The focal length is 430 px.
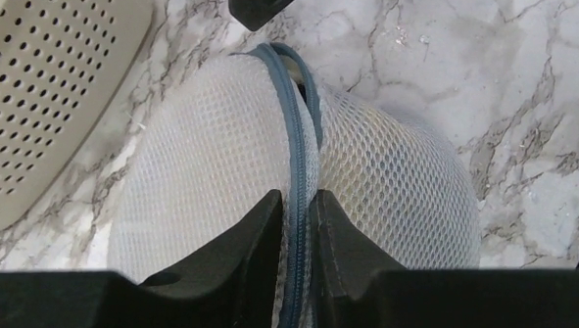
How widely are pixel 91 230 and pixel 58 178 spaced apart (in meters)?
0.05

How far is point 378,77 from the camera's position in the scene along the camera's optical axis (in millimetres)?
301

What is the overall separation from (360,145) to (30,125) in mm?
216

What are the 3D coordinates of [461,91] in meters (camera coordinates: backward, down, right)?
(-0.290, -0.051, 0.122)

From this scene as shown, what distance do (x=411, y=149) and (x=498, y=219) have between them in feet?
0.45

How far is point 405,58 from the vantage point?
300mm

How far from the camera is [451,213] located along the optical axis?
0.19 m

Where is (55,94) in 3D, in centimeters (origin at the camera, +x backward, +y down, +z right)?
(-27.8, -4.5, -14.9)

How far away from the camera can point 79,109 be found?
0.30 m

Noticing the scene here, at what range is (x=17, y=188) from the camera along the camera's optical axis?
29.9cm

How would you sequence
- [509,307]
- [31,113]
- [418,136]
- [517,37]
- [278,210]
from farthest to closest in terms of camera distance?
[517,37]
[31,113]
[418,136]
[278,210]
[509,307]

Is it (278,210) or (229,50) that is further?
(229,50)

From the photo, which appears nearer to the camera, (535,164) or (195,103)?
(195,103)

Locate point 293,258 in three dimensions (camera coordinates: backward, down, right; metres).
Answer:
(-0.131, 0.029, 0.001)

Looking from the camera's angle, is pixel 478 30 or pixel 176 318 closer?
pixel 176 318

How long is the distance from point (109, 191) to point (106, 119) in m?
0.06

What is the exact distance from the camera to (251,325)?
0.268ft

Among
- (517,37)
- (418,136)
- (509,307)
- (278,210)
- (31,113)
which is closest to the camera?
(509,307)

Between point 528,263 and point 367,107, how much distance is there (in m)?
0.18

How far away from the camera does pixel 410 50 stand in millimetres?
299

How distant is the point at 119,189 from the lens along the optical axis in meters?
0.33

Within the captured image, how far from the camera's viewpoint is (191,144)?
198 mm

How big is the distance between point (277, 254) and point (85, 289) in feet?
0.30
